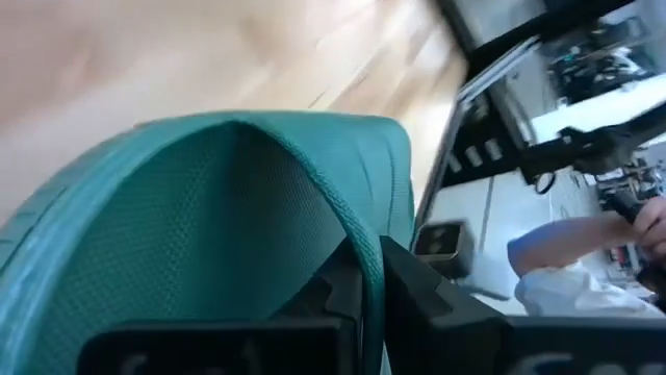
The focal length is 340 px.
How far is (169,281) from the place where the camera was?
10.6 cm

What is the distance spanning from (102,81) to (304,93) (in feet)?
0.43

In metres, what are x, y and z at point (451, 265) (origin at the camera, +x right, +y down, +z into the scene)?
(0.092, 0.059, 0.268)

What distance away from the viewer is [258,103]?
0.22m

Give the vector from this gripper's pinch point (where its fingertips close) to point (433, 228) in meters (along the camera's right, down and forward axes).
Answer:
(0.076, 0.015, 0.189)

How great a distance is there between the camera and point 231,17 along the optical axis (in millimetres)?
216

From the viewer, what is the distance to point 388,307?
7.9 cm

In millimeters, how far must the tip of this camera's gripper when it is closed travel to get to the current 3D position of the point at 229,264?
53

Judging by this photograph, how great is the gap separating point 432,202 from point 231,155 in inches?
11.11

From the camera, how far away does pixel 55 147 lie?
0.13m

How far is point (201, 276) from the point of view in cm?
11.7

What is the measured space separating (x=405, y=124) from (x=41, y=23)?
11.82 inches

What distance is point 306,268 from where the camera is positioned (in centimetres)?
14.0

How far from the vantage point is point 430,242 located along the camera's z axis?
0.953 feet

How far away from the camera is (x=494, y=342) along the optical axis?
3.7 cm

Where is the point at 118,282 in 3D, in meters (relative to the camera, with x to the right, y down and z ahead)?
(-0.060, 0.025, 0.092)

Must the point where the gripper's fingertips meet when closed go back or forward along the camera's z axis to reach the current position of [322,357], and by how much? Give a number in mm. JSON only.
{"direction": "back", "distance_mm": 74}

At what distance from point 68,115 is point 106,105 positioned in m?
0.02

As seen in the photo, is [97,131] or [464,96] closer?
[97,131]

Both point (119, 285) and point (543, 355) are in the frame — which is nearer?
point (543, 355)

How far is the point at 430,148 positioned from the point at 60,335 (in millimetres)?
375

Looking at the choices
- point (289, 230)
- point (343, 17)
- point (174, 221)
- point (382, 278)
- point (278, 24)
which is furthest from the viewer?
point (343, 17)

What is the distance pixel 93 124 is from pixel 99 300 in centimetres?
9.2

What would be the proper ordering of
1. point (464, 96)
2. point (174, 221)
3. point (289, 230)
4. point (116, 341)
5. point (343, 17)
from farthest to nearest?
1. point (464, 96)
2. point (343, 17)
3. point (289, 230)
4. point (174, 221)
5. point (116, 341)

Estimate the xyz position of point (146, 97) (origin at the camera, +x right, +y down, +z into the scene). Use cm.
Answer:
(-9.3, -4.6, 16.4)

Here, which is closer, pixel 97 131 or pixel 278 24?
pixel 97 131

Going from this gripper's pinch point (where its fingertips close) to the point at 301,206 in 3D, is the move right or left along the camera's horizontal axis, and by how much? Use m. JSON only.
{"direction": "left", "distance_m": 0.024}
